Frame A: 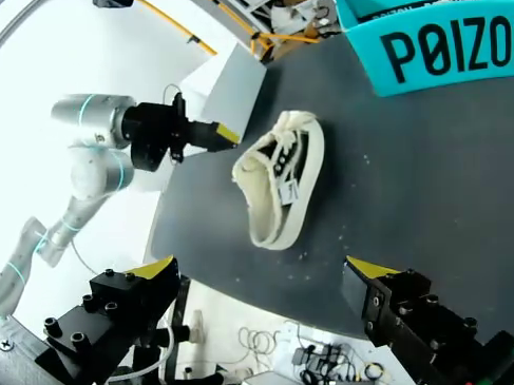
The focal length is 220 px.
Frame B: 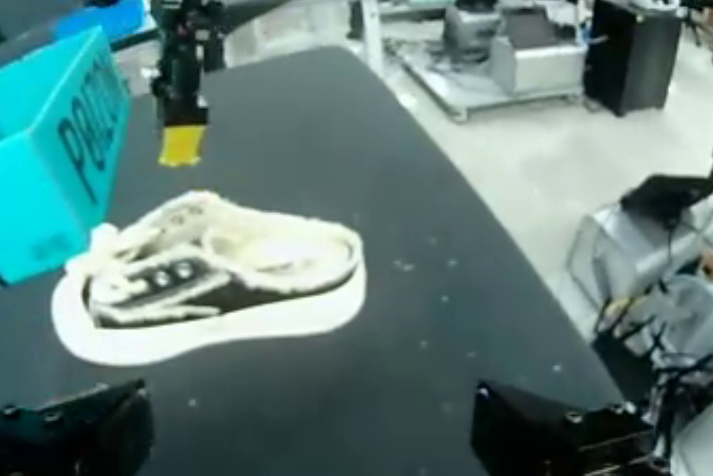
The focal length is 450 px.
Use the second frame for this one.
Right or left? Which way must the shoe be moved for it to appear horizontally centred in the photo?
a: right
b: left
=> a
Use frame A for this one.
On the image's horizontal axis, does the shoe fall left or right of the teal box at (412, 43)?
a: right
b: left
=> b
